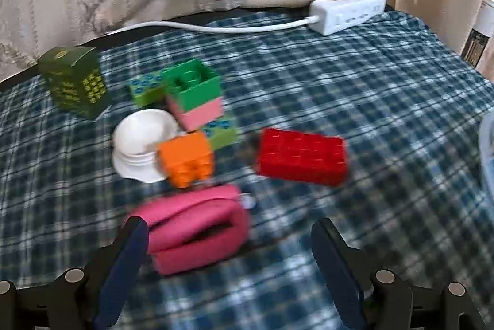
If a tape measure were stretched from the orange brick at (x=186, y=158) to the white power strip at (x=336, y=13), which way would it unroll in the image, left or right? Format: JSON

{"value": "right"}

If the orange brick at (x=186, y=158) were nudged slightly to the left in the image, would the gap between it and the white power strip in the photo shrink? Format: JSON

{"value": "no"}

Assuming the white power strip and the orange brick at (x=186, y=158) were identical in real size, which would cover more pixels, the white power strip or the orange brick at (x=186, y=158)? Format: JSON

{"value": "the orange brick"}

